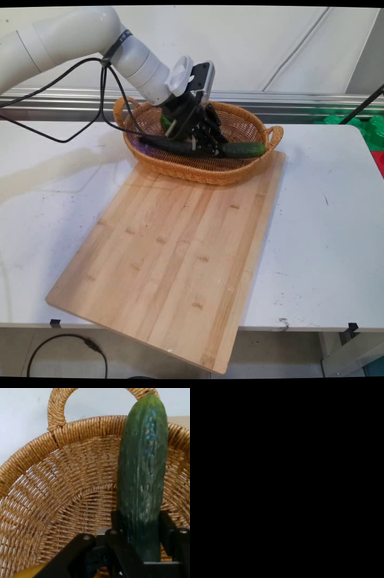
(1) Is the surface at <136, 558> out past 0.2 metres from the camera? (yes/no)
Solution: no
(2) which of the surface at <24, 572> and the surface at <66, 456> does the camera see from farther away
Solution: the surface at <66, 456>
(3) Range to the surface at <121, 427>? I need it in m.
Solution: 0.231 metres
(4) From this vantage point, how far off is the surface at <89, 444>? I need it in m.
Solution: 0.252 metres
(5) Under 0.21 metres from the camera, the surface at <103, 465>? (yes/no)
Solution: no
